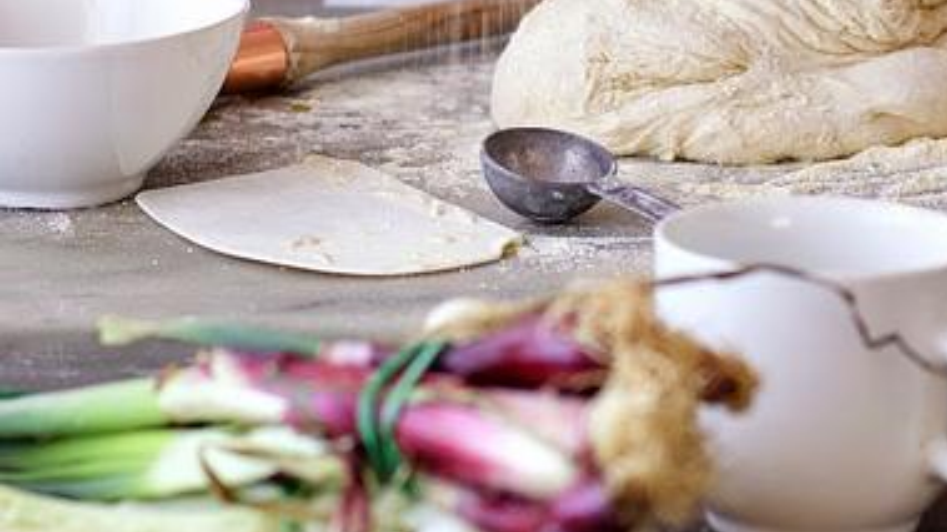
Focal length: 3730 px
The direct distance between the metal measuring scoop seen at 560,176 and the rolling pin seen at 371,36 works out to 0.2 metres.
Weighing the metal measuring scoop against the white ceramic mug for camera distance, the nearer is the white ceramic mug.
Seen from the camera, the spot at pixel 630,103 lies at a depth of 1.5 metres.
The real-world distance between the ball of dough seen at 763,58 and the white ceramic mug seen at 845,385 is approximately 0.4 metres.
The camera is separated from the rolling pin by 1.6 metres.
